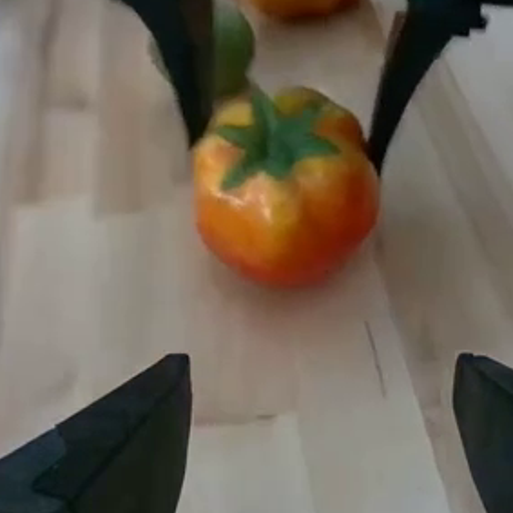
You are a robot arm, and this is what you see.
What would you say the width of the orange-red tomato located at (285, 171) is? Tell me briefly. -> It's about 2.8 inches across.
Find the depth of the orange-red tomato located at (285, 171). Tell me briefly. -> About 8.6 inches.
